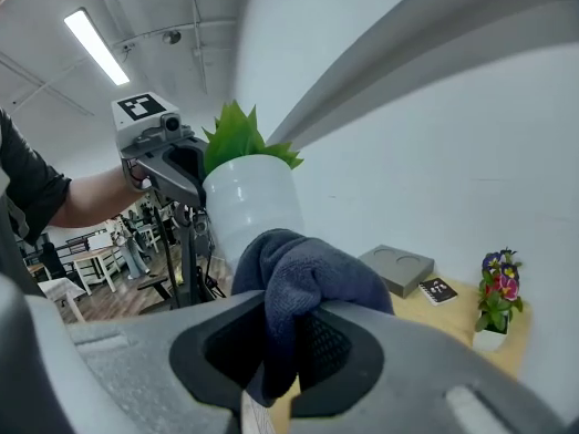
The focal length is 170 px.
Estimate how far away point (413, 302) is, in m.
0.38
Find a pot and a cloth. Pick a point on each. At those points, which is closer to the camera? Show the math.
Pot: pixel (250, 193), depth ≈ 14.4 cm
Cloth: pixel (300, 271), depth ≈ 8.7 cm
Depths: 8.7 < 14.4
Closer: cloth
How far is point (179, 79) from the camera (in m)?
2.03
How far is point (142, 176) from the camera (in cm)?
18.6
